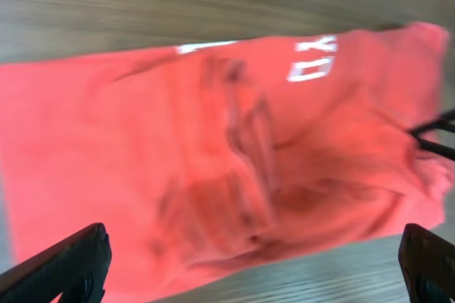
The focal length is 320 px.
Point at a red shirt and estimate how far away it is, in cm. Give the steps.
Pixel: (209, 156)
Opposite edges: (4, 191), (416, 145)
Size in pixels = sqrt((416 - 4)**2 + (191 - 145)**2) = 415 px
True size ~ 37.3 cm
Distance = focal length * true size / size in pixels = 320 * 37.3 / 415 = 28.8 cm
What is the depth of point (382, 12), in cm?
37.4
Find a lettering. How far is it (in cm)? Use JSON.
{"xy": [303, 77], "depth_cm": 31.2}
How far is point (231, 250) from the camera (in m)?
0.270
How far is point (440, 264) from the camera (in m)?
0.075
